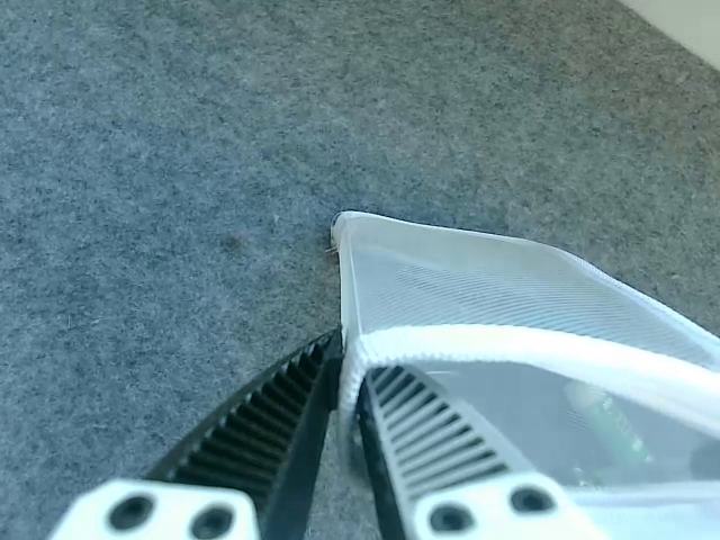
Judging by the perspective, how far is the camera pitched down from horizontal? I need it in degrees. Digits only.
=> 67
